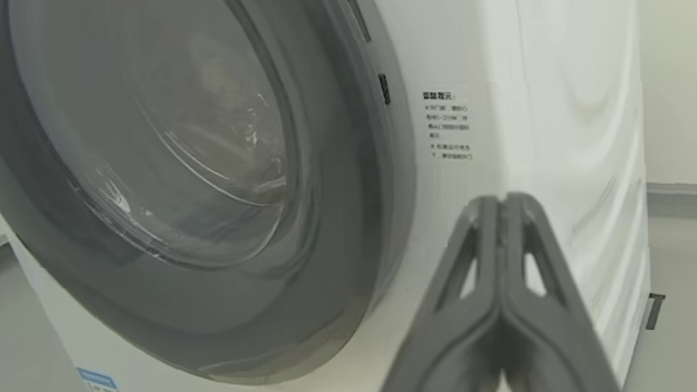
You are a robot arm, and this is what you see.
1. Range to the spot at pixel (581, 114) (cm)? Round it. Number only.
50
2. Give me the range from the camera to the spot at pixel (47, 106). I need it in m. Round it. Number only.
0.65
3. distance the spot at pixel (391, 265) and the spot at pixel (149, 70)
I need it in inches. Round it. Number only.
11
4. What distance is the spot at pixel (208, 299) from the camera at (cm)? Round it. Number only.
59
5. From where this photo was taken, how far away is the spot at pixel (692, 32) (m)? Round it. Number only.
0.85
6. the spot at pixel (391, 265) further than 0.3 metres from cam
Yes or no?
Yes
